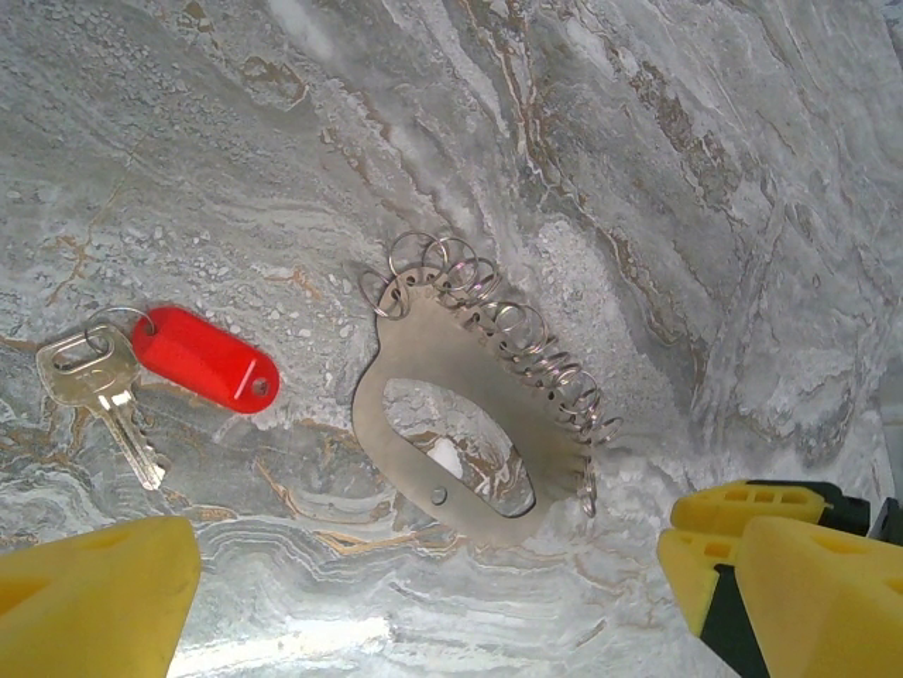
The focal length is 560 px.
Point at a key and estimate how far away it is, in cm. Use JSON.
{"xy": [95, 384], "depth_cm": 16.5}
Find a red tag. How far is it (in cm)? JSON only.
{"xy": [189, 352], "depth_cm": 17.5}
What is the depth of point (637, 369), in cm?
31.5
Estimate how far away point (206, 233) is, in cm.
18.1
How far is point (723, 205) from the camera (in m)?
0.362
